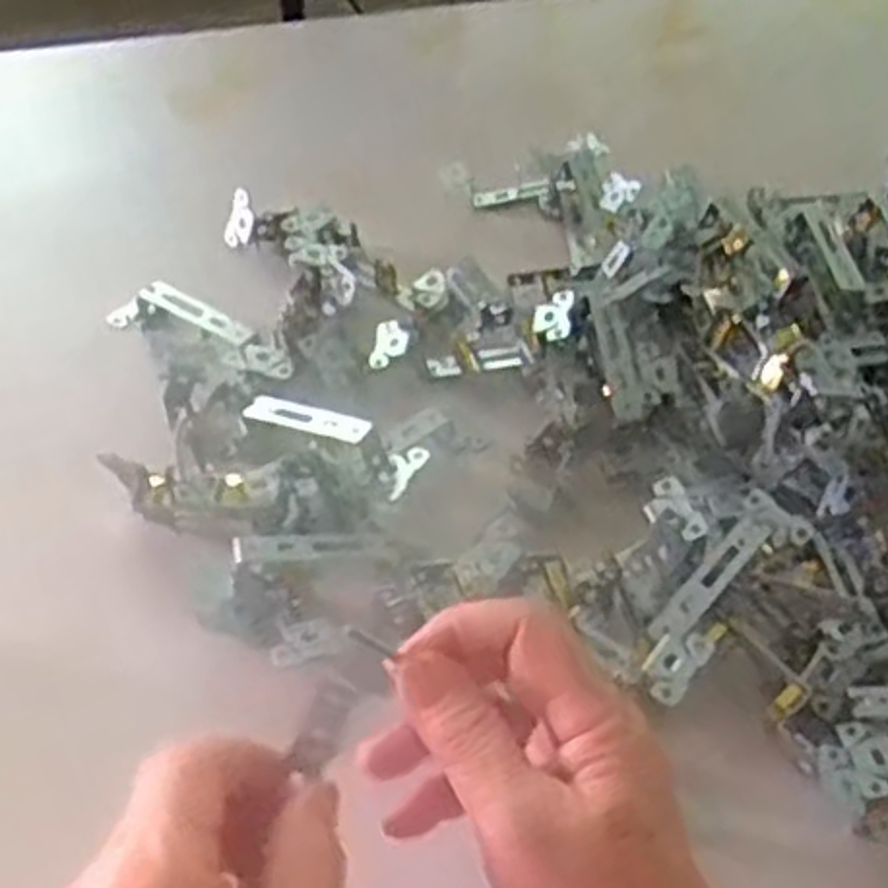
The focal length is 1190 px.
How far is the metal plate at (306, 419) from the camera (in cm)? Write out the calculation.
Edges: (247, 405), (367, 434)
True size ≈ 5.7 cm
Size in the image = √((367 - 247)² + (434 - 405)²) = 123 px
Depth = focal length · true size / size in the image = 1190 · 5.7 / 123 = 55.1 cm
